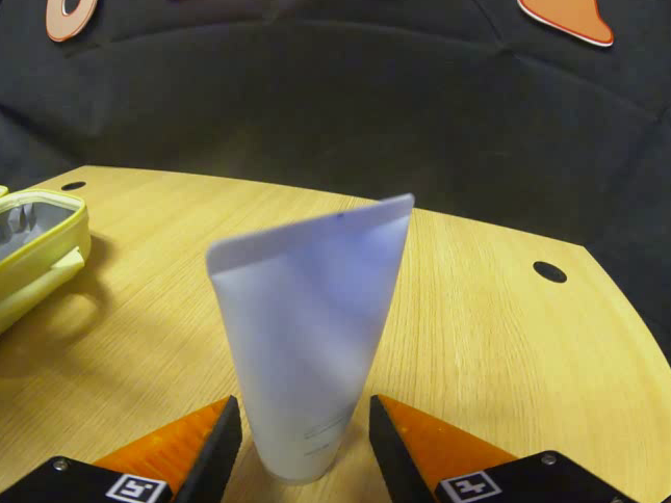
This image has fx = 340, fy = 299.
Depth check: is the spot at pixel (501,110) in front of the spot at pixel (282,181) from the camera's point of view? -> Yes
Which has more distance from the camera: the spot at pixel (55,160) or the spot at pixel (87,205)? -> The spot at pixel (55,160)
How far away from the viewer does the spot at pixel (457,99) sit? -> Roughly 15.3 in
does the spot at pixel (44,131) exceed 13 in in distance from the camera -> Yes
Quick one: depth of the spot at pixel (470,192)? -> Roughly 19.0 in
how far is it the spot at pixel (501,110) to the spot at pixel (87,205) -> Roughly 25.3 in
